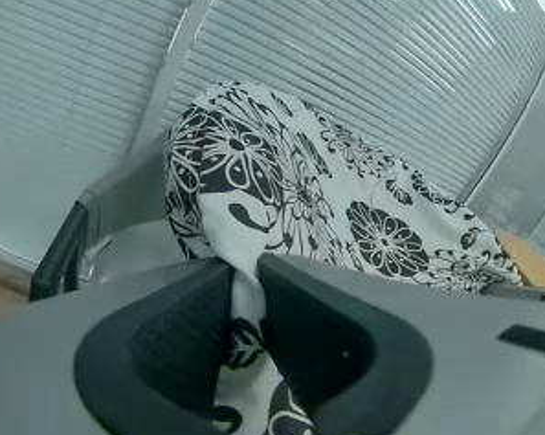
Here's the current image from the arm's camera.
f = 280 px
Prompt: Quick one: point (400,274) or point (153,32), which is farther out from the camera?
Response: point (153,32)

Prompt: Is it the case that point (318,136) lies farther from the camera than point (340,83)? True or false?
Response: false

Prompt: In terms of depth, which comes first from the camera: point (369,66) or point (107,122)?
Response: point (107,122)

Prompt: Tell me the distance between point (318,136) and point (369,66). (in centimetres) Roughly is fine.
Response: 39

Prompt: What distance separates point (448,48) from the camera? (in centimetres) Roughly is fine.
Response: 51

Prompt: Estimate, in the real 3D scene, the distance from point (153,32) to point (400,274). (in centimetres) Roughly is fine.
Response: 49

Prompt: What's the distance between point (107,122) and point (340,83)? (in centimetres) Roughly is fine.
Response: 48

